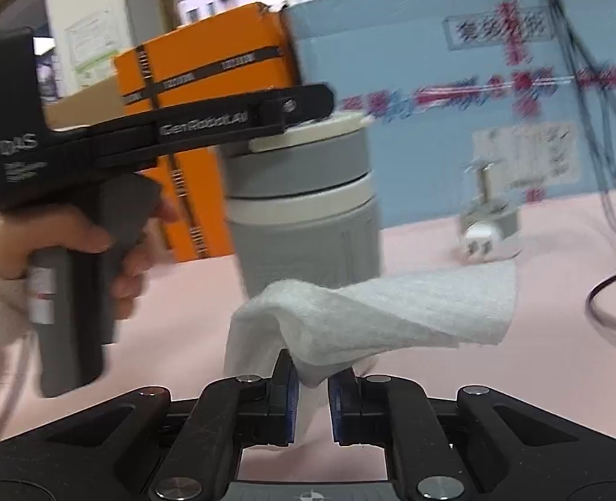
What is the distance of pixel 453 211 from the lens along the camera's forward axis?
51.4 cm

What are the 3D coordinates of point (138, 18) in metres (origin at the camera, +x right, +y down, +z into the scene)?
(-0.834, -1.145, 1.876)

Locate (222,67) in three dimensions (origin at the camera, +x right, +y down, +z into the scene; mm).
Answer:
(-98, -212, 481)

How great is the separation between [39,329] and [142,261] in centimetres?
6.9

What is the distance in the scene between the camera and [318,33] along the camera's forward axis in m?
0.473

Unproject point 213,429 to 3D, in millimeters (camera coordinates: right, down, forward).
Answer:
(-17, 31, 73)

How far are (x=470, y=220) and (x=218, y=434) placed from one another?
0.346 metres

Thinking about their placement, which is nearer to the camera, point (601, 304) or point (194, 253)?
point (601, 304)

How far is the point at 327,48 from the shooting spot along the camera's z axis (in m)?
0.477

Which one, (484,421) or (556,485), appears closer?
(556,485)

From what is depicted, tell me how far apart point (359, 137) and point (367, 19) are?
311mm

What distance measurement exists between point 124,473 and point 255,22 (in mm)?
488

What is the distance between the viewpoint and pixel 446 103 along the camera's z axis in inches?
18.72

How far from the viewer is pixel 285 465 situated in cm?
20.5

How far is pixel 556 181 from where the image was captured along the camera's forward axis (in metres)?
0.476

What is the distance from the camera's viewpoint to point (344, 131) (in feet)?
0.720

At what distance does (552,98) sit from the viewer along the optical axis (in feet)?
1.460

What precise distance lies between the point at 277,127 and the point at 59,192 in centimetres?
10.8

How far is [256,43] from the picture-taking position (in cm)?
46.4

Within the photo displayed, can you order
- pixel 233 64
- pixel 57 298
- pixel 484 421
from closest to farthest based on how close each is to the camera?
pixel 484 421 < pixel 57 298 < pixel 233 64

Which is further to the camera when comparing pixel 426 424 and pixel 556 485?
pixel 426 424

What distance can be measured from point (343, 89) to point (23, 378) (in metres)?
0.453

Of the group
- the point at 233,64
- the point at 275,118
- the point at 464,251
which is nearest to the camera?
the point at 275,118
